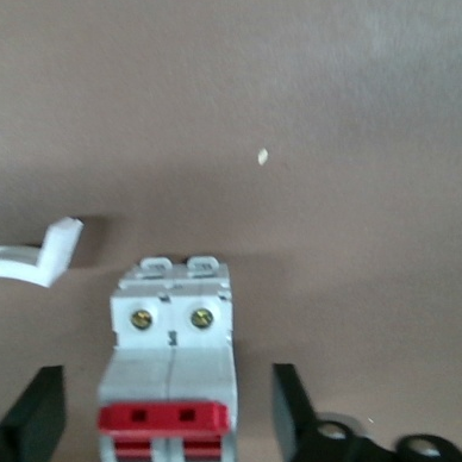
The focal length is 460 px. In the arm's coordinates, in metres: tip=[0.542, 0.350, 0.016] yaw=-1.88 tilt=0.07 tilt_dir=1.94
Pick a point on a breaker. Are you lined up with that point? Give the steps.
Breaker: pixel (169, 343)
Spot straight below the gripper: (167, 381)
Offset right in the image ~ 0.003 m
Offset up in the image ~ 0.025 m
Image right, in the arm's axes = (cos(yaw), sin(yaw)) = (cos(-1.88), sin(-1.88)) = (-0.304, -0.953)
Image up, in the arm's axes = (-sin(yaw), cos(yaw)) = (0.953, -0.304)
Move = offset right * image right + offset up * image up = 0.003 * (-0.304, -0.953) + 0.025 * (0.953, -0.304) = (0.023, -0.010) m
New position = tip + move = (0.542, 0.350) + (0.023, -0.010) = (0.565, 0.340) m
Distance to move = sqrt(0.023**2 + (-0.010)**2) = 0.025 m
Lined up (within 0.02 m)? 0.025 >= 0.02, so no
